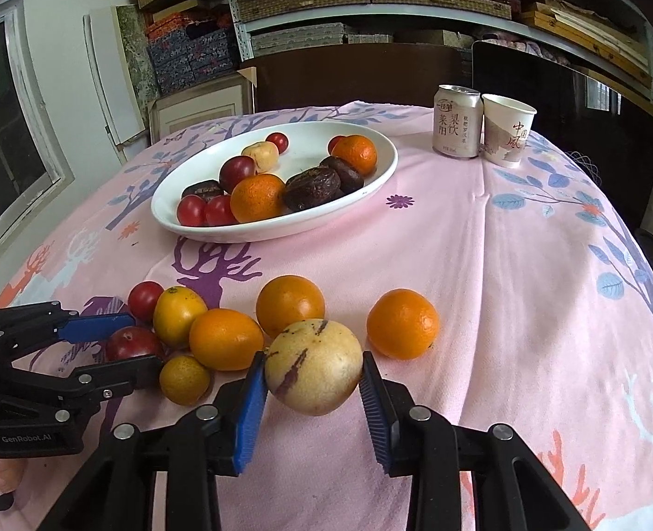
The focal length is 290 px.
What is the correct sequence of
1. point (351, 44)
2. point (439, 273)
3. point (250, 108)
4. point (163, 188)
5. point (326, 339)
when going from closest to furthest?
point (326, 339)
point (439, 273)
point (163, 188)
point (351, 44)
point (250, 108)

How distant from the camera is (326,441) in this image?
11.7 cm

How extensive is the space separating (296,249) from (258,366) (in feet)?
0.412

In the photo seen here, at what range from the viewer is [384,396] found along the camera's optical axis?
0.272ft

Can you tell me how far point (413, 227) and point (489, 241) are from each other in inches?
2.53

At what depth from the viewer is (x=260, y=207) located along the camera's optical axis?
204 millimetres

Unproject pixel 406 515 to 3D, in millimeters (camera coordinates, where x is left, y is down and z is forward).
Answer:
(-36, 106, 85)

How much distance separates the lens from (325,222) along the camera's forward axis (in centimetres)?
21.3

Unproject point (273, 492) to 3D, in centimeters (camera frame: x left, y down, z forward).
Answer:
(2.4, 10.3, 9.9)

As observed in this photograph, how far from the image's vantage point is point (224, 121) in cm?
54.9

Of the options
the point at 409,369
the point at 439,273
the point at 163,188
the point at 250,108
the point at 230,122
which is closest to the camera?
the point at 409,369

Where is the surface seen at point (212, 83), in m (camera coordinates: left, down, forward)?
(0.492, -0.828, 1.016)

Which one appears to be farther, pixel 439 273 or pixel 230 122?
pixel 230 122

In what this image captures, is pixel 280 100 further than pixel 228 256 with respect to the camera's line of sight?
Yes

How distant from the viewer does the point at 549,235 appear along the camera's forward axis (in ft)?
0.640

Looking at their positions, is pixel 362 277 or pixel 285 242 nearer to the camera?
pixel 362 277

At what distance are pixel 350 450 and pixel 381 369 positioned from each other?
0.047m

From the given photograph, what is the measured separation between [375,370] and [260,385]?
0.043m

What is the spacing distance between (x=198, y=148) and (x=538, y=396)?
21.80 inches

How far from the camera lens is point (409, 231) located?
0.220 m

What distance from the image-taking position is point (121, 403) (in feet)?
0.438

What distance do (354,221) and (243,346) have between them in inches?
5.55

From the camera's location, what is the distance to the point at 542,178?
0.861ft
